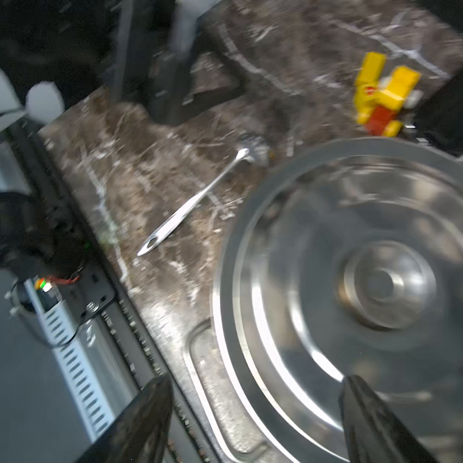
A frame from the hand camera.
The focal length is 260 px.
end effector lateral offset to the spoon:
left 0.4 cm
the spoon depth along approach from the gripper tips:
36.9 cm
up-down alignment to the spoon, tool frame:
up 1.9 cm
